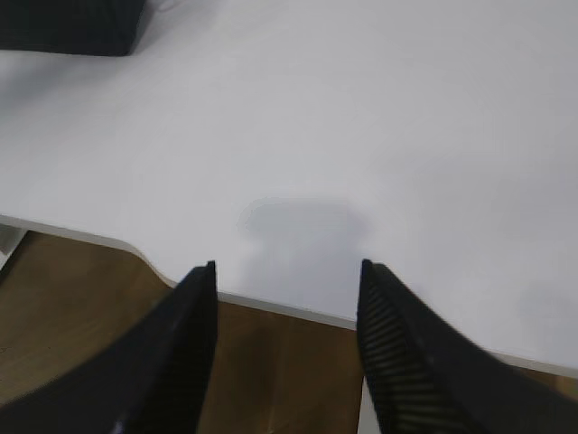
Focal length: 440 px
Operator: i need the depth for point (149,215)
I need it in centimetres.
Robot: roughly 36.5 centimetres
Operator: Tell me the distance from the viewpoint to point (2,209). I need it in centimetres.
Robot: roughly 36.5 centimetres
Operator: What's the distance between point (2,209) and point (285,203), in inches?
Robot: roughly 9.1 inches
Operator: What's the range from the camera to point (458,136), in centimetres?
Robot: roughly 42.6 centimetres
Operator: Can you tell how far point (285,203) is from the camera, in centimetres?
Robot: roughly 37.5 centimetres
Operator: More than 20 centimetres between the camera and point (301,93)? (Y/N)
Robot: Y
